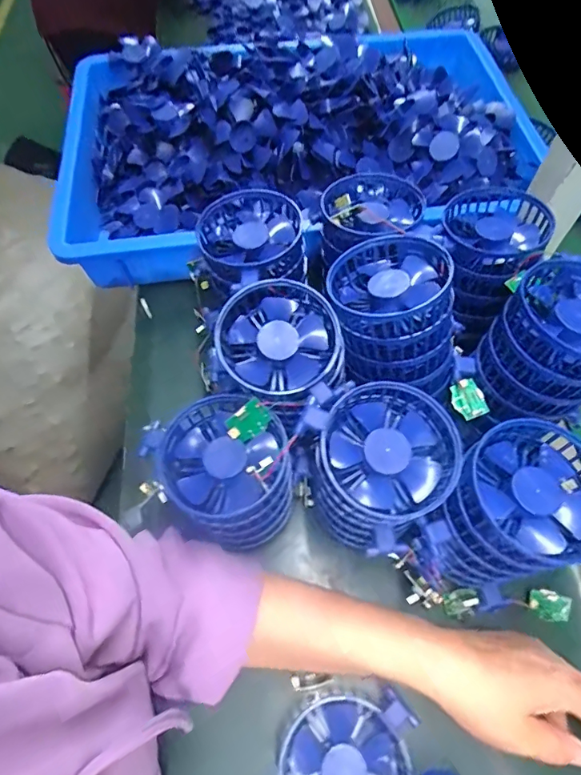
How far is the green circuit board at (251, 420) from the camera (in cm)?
32.8
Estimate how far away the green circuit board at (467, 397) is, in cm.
36.9
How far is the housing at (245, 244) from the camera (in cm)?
40.2
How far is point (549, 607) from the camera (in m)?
0.37
